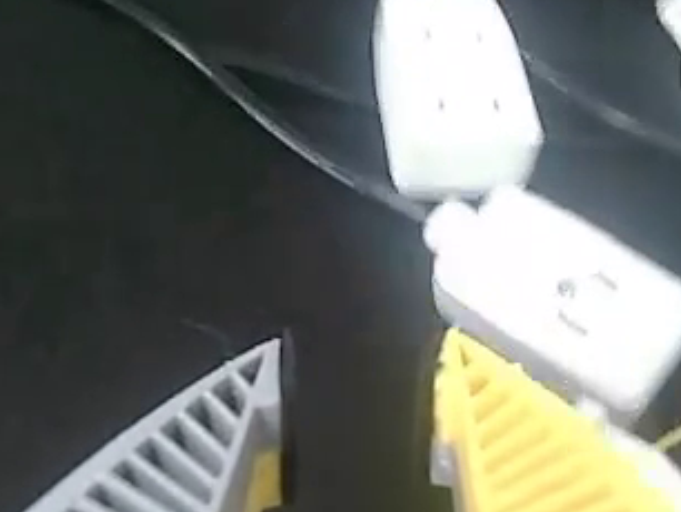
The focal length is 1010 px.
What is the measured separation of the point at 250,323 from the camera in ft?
0.692

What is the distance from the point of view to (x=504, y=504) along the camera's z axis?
3.41 inches

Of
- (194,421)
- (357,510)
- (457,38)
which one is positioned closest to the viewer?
(194,421)

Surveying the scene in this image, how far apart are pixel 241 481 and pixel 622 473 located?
38mm

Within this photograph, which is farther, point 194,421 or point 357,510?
point 357,510

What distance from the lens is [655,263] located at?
22.0 centimetres

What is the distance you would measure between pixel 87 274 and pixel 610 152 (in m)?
0.120

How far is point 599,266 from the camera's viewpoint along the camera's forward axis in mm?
198

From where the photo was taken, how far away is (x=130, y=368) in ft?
0.675

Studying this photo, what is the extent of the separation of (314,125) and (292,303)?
0.045 m

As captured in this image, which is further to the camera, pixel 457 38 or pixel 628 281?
pixel 457 38

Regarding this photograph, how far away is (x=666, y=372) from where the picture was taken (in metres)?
0.191

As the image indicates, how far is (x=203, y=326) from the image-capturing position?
21.0 cm

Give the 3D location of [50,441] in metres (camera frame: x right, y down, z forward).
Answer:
(-0.055, 0.035, 0.199)

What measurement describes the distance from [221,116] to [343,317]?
2.26 inches

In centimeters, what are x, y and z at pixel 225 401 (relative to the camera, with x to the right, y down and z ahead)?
(-1.3, 1.6, 11.6)

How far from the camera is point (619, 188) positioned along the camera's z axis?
0.228 meters

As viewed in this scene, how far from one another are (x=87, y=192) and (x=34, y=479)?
63mm

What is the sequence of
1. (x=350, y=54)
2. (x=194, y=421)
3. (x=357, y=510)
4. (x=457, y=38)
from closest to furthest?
1. (x=194, y=421)
2. (x=357, y=510)
3. (x=457, y=38)
4. (x=350, y=54)

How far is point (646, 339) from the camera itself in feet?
0.622

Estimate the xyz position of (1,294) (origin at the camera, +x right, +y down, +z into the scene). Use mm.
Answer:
(-69, 8, 213)

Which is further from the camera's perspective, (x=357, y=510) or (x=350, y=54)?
(x=350, y=54)
